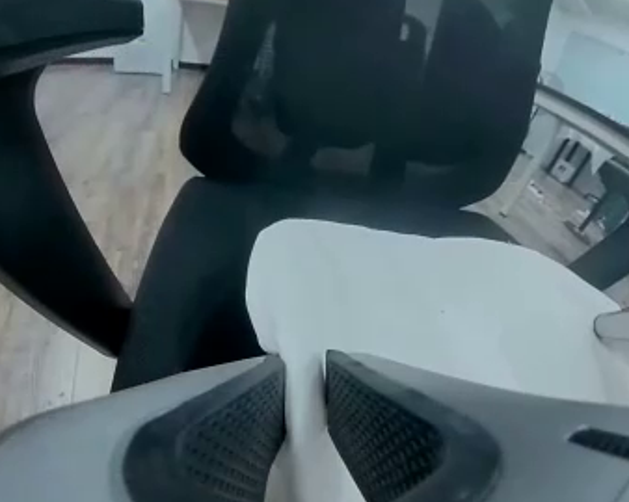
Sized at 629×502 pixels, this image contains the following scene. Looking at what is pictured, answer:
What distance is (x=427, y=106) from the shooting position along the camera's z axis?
0.31 metres

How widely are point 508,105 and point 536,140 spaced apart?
539.2 cm

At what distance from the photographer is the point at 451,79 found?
11.62 inches

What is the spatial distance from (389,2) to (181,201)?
314 millimetres

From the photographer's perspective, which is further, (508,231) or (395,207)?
(508,231)

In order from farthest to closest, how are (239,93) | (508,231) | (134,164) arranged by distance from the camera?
(508,231) → (134,164) → (239,93)

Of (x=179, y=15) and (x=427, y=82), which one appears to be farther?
(x=179, y=15)

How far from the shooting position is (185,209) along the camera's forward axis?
26.7 cm

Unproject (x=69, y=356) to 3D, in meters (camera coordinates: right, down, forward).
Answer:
(-0.523, 0.245, 0.480)

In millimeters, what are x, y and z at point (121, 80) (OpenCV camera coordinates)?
(-1519, -1319, 1692)

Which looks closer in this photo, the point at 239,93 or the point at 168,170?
the point at 239,93

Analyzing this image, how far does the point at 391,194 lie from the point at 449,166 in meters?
0.10

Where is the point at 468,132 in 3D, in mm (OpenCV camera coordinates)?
(214, -158, 343)

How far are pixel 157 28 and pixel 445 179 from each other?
9.547 ft

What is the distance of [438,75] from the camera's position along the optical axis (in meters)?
0.29

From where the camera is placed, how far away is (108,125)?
116.3 centimetres

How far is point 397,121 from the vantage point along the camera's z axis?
31.3 centimetres

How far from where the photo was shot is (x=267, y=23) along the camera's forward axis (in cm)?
21.6

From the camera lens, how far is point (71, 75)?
61.72 inches

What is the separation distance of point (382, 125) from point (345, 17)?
0.424 feet

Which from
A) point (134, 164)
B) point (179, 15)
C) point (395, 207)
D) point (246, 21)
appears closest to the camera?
point (246, 21)

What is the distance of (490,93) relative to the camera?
1.036 ft

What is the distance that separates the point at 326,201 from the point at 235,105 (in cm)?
15.9
